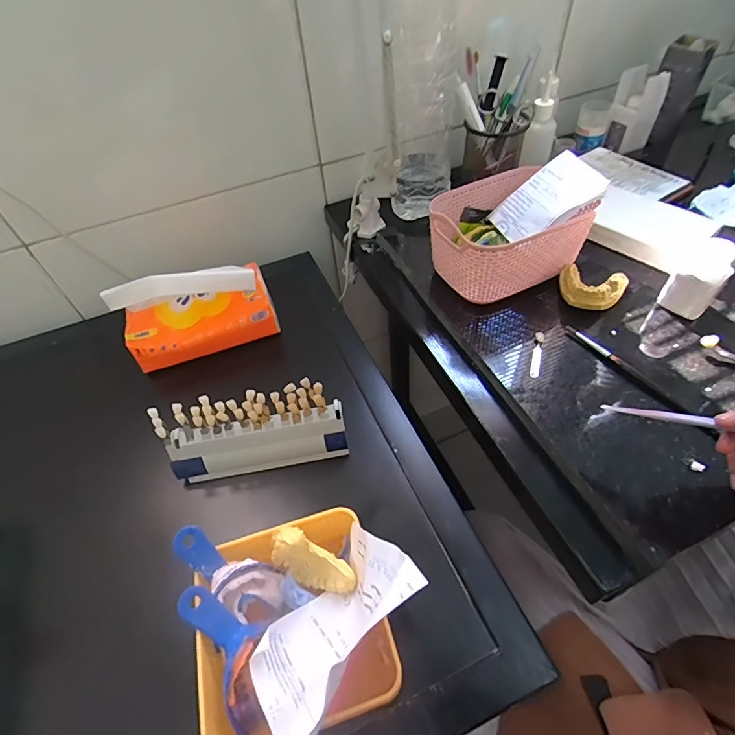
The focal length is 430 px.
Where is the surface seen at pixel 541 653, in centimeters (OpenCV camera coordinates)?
(13.6, 22.3, 33.7)

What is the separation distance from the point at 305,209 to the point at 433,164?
0.697ft

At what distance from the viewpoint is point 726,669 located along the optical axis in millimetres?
458

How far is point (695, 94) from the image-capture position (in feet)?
2.77

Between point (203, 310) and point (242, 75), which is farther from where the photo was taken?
point (242, 75)

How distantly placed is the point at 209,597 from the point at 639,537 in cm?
32.1

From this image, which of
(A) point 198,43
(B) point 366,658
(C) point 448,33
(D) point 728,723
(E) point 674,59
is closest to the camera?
(B) point 366,658

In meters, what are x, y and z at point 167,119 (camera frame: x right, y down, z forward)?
(-0.306, -0.379, 0.661)

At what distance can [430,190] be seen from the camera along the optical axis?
63.6 centimetres

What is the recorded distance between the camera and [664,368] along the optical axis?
0.41m

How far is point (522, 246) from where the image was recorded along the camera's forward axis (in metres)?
0.43

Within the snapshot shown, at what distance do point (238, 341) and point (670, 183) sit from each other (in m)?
0.63

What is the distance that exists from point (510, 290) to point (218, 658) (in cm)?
42.8

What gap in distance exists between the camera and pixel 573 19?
0.77 metres

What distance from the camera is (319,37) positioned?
0.52m

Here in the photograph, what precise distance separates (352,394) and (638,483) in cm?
29.4

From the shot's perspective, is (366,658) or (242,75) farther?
(242,75)

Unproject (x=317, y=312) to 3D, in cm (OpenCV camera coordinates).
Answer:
(-6.7, -7.4, 57.5)

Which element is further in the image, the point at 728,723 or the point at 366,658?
the point at 728,723

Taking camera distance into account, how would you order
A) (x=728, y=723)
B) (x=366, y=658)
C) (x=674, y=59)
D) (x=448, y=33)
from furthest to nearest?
(x=674, y=59) > (x=448, y=33) > (x=728, y=723) > (x=366, y=658)

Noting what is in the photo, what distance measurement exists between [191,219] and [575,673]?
2.682ft

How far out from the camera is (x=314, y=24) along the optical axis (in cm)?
51.9

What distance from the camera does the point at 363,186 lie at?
593 mm
